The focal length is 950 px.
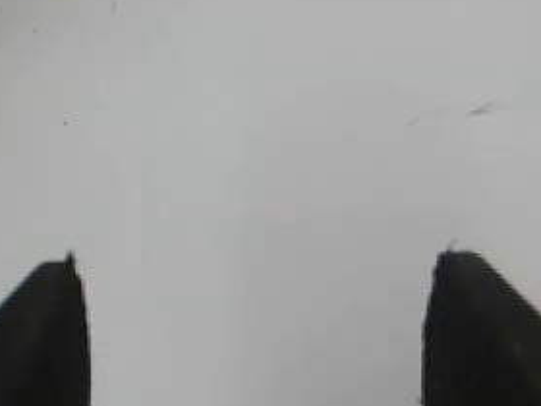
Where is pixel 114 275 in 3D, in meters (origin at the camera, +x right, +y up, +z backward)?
(-0.058, -0.027, -0.357)

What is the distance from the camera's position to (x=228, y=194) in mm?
372

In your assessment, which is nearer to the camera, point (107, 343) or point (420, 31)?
point (107, 343)

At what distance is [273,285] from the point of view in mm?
353

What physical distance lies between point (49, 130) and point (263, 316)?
0.120m

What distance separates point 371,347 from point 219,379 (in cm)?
5.5

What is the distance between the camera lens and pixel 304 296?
1.152 ft

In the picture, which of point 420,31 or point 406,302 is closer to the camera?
point 406,302

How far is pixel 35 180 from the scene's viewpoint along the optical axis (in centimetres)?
37.7

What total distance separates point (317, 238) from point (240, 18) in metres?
0.113

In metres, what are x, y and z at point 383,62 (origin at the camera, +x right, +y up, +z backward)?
(0.048, 0.060, -0.400)

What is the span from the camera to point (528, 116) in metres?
0.385

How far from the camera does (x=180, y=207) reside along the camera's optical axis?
0.370 m

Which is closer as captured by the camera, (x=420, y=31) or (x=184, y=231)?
(x=184, y=231)

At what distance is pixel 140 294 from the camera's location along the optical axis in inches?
13.90

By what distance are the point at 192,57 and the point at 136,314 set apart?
11.8 centimetres

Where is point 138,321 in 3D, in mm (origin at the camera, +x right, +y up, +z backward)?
(-48, -43, -348)

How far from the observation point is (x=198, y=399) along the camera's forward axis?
1.096ft

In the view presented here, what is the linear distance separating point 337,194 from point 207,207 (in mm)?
51

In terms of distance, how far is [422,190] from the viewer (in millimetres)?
371

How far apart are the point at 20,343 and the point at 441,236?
0.280 m
